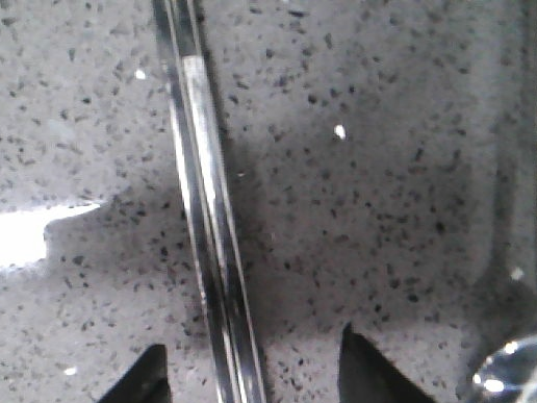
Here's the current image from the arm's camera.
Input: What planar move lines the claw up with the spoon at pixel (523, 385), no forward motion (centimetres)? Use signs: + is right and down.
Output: 7.9, 2.4
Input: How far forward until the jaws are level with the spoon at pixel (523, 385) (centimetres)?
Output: 3.1
